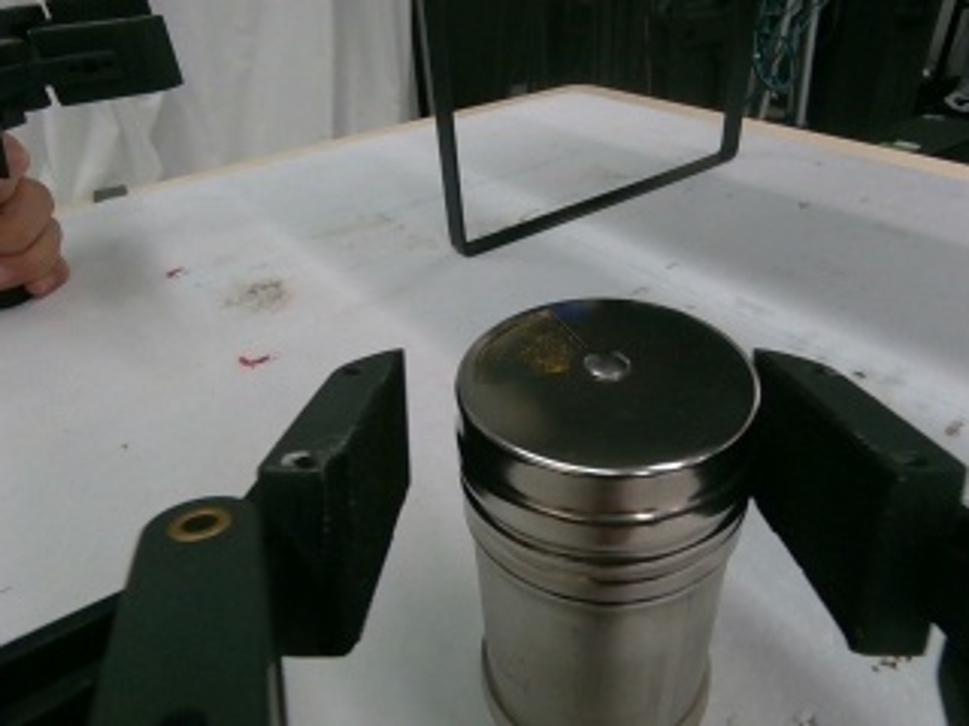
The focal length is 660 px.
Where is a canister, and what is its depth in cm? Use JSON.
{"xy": [604, 500], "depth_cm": 7.1}
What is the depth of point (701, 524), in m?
0.076
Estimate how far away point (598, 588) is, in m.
0.077
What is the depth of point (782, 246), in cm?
29.7
